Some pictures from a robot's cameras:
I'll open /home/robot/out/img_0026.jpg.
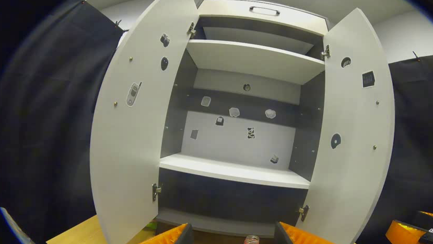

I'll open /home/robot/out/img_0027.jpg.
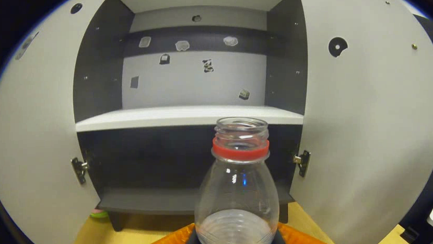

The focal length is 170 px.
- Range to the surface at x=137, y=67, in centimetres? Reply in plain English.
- Measured from the camera, the surface at x=137, y=67 is 49.6 cm away.
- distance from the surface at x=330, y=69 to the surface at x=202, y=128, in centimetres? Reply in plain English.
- The surface at x=202, y=128 lies at a distance from the surface at x=330, y=69 of about 40.1 cm.
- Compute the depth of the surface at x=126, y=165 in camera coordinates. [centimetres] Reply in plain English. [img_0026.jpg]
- The estimated depth of the surface at x=126, y=165 from the camera is 29.1 cm.
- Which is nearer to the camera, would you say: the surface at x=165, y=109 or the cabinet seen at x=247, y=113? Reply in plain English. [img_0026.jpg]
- In the comparison between the surface at x=165, y=109 and the cabinet seen at x=247, y=113, the closer to the camera is the surface at x=165, y=109.
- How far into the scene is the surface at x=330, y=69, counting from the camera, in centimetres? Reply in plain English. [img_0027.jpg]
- Relative to the camera, the surface at x=330, y=69 sits at a depth of 22.1 cm.
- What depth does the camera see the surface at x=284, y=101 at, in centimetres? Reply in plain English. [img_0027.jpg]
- The surface at x=284, y=101 has a depth from the camera of 41.0 cm.
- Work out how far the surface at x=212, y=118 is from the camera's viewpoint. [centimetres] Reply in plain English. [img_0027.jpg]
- Measured from the camera, the surface at x=212, y=118 is 28.1 cm away.
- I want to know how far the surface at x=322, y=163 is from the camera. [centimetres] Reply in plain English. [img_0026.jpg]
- The distance from the camera to the surface at x=322, y=163 is 37.2 cm.
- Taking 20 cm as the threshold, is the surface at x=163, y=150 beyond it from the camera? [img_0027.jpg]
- yes
